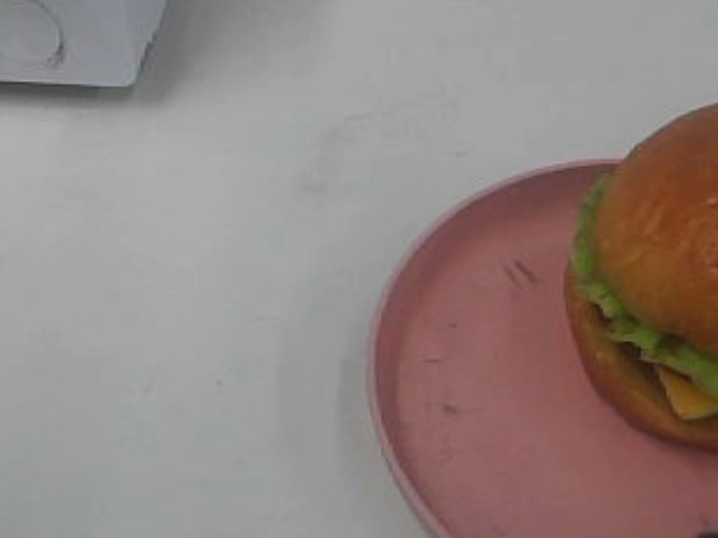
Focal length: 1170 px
Tell me the distance from the viewpoint to the point at 529,422. Round it.

About 42cm

Find the real distance, not the image one, between the point at 202,148 and the point at 529,422. Round it.

About 20cm

distance camera the point at 368,319
Round it.

About 45cm

Which is farther away in this picture, the point at 677,305 or the point at 94,221?

The point at 94,221

